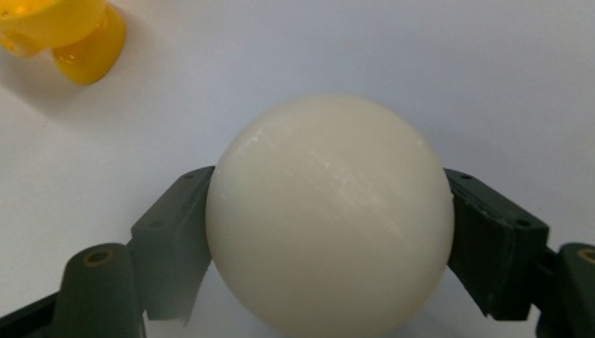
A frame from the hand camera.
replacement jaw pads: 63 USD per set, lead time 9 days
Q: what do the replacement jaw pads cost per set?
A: The replacement jaw pads cost 63 USD per set.
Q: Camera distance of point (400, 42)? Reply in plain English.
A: Somewhere near 17 cm.
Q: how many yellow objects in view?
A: one, partly in view
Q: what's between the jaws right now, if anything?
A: a smooth off-white ball
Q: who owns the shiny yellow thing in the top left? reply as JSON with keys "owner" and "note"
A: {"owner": null, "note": "can't tell from the photo"}
